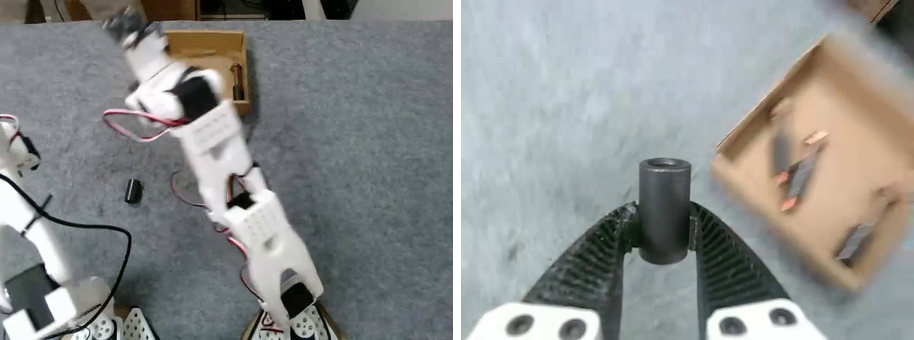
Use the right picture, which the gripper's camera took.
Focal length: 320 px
Prompt: I need the width of the upright sleeve seen at (664,205).
Response: About 0.8 inches across.

Prompt: Tell me the distance between the cardboard box seen at (765,187) and the upright sleeve seen at (664,205).
Response: Best guess: 7.5 inches.

Prompt: how big is the upright sleeve seen at (664,205) lengthwise
Response: Estimated 1.7 inches.

Prompt: At what distance from the camera does the cardboard box seen at (765,187) appear?
Response: Roughly 11.5 inches.

